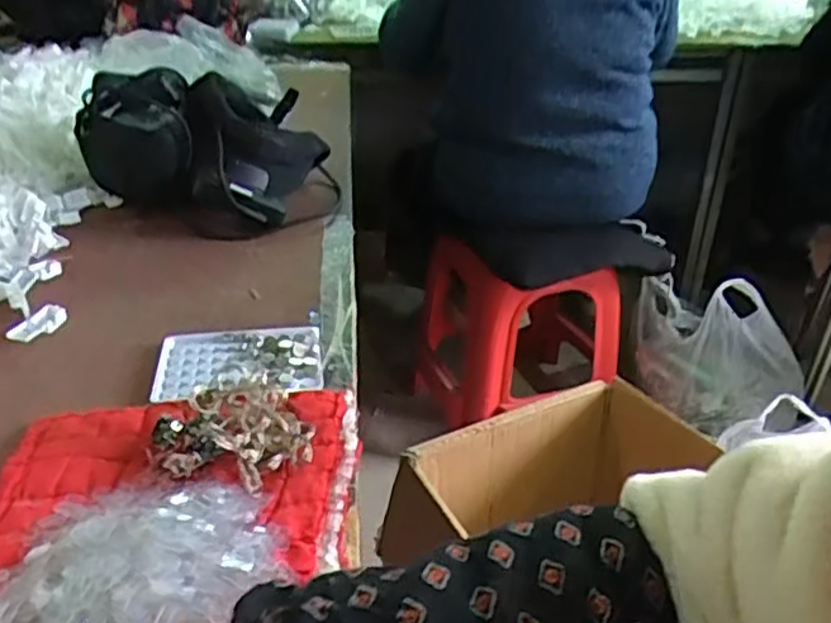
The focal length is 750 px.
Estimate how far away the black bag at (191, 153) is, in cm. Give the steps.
Edges: (74, 133), (340, 187)
Physical size ≈ 33.5 cm
Size in pixels = sqrt((340 - 74)^2 + (187 - 133)^2) = 271 px
Distance = focal length * physical size / size in pixels = 750 * 33.5 / 271 = 92.7 cm
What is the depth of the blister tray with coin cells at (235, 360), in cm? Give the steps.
Edges: (155, 370), (321, 356)
Physical size ≈ 13.7 cm
Size in pixels = sqrt((321 - 155)^2 + (370 - 356)^2) = 167 px
Distance = focal length * physical size / size in pixels = 750 * 13.7 / 167 = 61.5 cm
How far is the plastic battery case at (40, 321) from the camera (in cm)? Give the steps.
Edges: (12, 341), (64, 307)
Physical size ≈ 5.4 cm
Size in pixels = sqrt((64 - 12)^2 + (341 - 307)^2) = 62 px
Distance = focal length * physical size / size in pixels = 750 * 5.4 / 62 = 65.3 cm
